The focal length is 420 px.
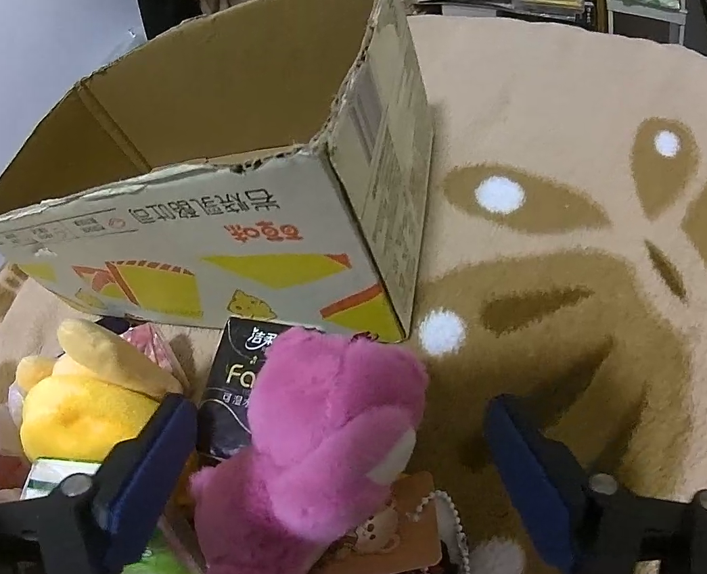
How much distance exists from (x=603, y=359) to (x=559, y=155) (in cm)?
12.6

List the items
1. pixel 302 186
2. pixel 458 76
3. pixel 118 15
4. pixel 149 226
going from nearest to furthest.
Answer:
pixel 302 186
pixel 149 226
pixel 458 76
pixel 118 15

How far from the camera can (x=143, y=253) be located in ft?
0.49

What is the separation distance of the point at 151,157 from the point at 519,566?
1.185 ft

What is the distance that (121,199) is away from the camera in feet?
0.38

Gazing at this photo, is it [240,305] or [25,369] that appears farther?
[240,305]

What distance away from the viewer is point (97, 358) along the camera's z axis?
118mm

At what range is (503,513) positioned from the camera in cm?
12.9

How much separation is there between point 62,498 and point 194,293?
122 mm

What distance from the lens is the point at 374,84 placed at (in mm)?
123

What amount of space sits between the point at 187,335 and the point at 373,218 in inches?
5.72

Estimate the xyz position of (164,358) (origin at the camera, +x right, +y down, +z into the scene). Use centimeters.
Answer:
(-9.3, 3.6, 18.9)

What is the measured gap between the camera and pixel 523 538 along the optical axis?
12.1cm

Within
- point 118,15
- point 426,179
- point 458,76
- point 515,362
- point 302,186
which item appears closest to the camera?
point 302,186

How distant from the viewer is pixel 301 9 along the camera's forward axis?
18.2 centimetres

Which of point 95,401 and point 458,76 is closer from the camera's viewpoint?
point 95,401

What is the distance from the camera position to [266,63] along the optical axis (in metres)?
0.22

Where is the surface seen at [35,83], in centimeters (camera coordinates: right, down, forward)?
(-88.4, -57.3, 80.9)

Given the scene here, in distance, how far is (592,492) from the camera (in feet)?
0.21

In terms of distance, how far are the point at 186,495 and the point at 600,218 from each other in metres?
0.22

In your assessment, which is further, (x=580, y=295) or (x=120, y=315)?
(x=120, y=315)

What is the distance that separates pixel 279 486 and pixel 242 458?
0.072 feet

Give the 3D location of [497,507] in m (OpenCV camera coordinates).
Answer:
(0.053, 0.080, 0.131)
